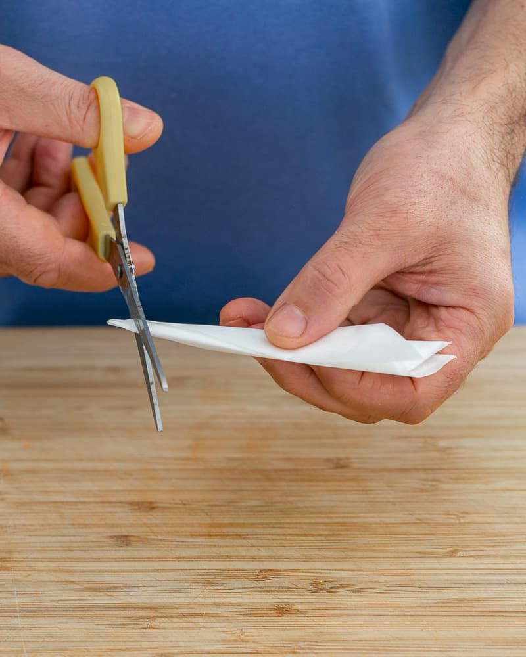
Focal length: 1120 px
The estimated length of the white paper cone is 128 millimeters.
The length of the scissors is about 148 millimeters.
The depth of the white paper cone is 415 millimeters.
